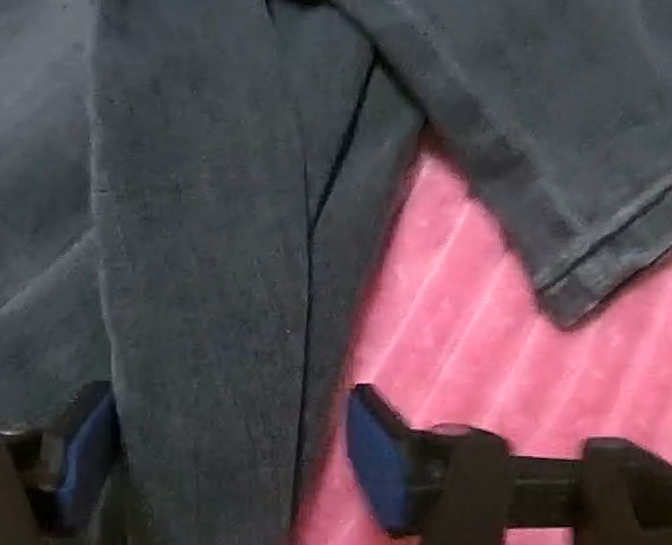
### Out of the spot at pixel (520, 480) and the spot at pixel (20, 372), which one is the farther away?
the spot at pixel (20, 372)

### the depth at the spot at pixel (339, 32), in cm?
19.2 centimetres

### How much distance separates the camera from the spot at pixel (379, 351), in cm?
17.4 centimetres

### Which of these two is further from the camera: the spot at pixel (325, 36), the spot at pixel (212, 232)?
the spot at pixel (325, 36)

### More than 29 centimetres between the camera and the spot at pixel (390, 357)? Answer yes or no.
no

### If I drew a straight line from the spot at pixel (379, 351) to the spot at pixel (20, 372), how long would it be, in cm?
8.5 centimetres

